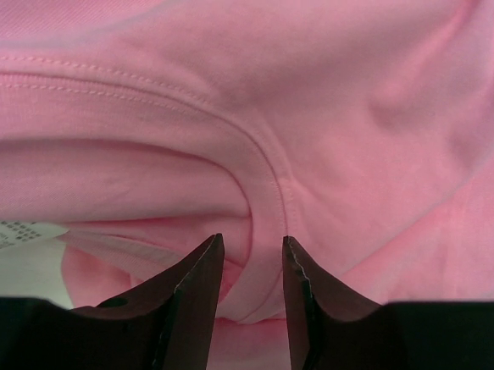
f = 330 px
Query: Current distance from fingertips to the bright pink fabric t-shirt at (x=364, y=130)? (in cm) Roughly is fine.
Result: 7 cm.
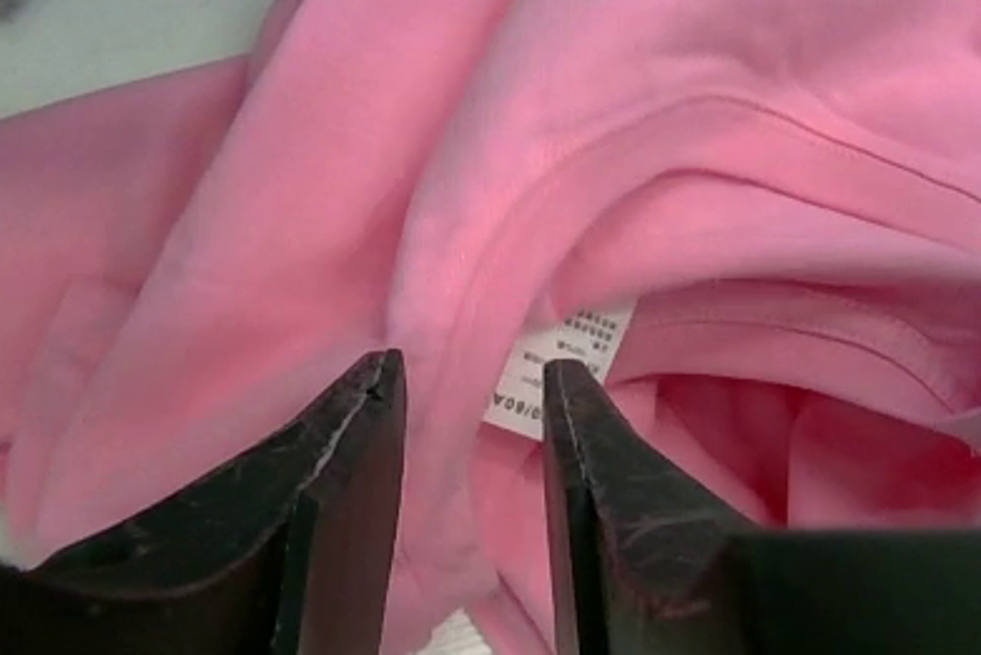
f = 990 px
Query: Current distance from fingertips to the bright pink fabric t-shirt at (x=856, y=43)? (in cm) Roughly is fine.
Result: 16 cm.
